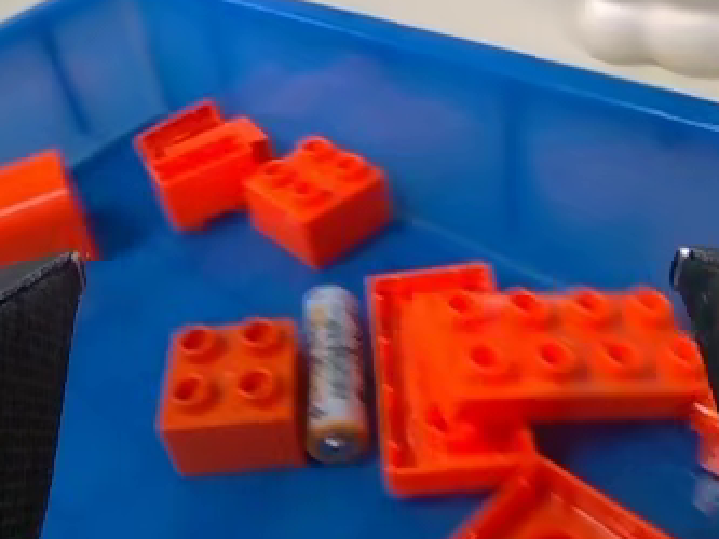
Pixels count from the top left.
The battery located at <327, 369> is at a depth of 0.204 m.
The range offset of the point at <156, 190> beyond the point at <309, 39> is 0.046 m.
The point at <238, 44> appears at a camera distance of 0.273 m.
The distance from the camera to the point at <322, 246> is 0.248 m.
